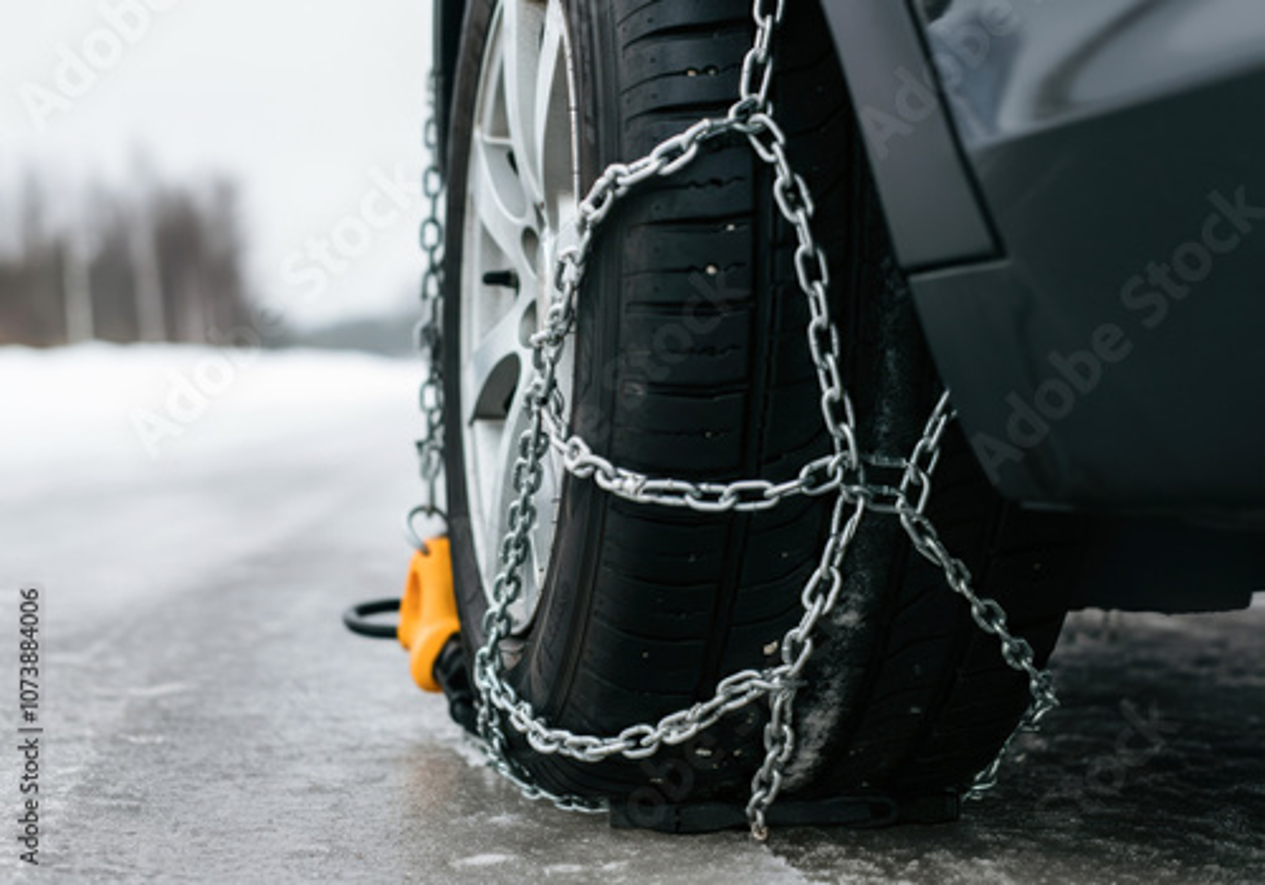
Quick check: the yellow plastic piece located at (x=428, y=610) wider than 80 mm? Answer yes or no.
no
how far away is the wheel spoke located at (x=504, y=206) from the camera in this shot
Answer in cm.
138.9 cm
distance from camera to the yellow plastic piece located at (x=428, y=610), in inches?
58.7 in
